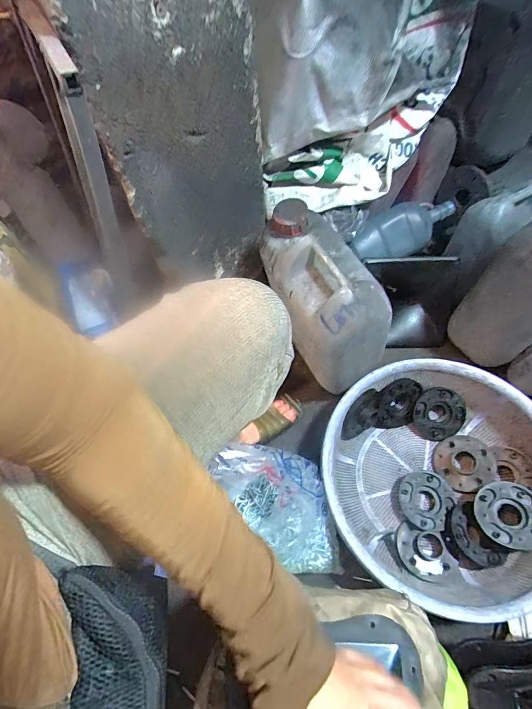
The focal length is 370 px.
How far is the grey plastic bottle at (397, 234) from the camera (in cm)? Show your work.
Edge pixels: (357, 255), (454, 203)
True size ≈ 24.9 cm
Size in the image = √((454 − 357)² + (255 − 203)²) = 110 px
Distance = focal length × true size / size in the image = 370 × 24.9 / 110 = 83.8 cm
